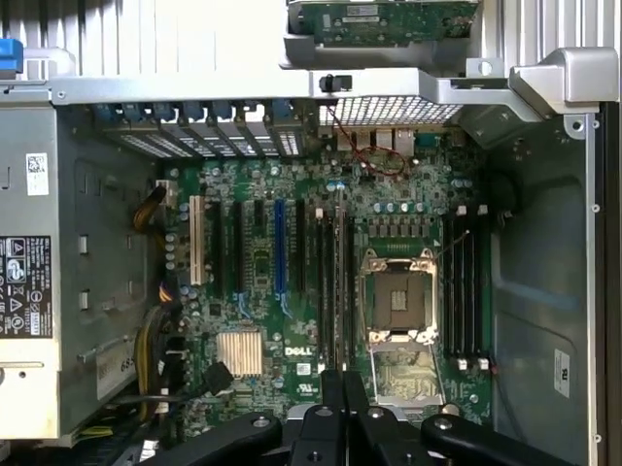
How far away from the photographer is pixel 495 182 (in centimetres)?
36.3

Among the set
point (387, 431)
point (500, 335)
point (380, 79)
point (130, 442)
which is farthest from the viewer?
point (500, 335)

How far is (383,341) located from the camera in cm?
37.6

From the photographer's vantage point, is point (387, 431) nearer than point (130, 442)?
Yes

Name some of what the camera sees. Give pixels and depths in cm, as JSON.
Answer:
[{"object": "CPU socket", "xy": [398, 303], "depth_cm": 38.0}]

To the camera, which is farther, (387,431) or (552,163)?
(552,163)

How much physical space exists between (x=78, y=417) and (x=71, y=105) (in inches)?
8.13

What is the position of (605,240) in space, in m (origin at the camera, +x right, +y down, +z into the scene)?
(0.177, 0.002, 0.226)

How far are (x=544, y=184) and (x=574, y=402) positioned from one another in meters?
0.153

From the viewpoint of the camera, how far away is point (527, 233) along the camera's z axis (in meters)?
0.313

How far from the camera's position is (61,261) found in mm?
239

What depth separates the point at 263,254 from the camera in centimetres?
38.2

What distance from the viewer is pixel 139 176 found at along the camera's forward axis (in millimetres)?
346

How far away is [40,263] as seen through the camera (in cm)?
23.5

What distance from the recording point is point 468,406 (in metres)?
0.380

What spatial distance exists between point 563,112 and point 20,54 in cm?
34.0

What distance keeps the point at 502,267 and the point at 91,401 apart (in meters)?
0.360

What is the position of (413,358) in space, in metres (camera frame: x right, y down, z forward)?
(0.103, 0.121, 0.380)
